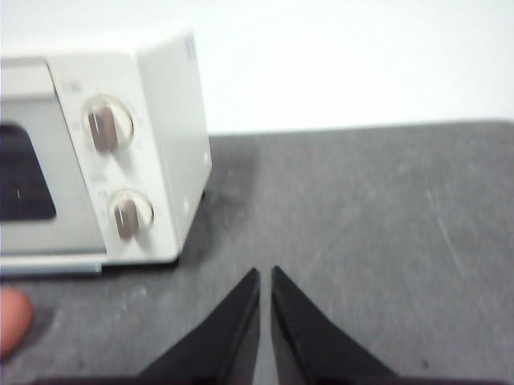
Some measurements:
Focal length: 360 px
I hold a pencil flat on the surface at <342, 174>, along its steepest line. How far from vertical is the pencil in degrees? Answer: 90°
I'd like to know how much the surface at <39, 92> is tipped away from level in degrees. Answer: 85°
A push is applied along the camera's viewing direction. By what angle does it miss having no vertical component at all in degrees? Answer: 27°
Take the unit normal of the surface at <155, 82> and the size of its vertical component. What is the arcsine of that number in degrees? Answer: 1°
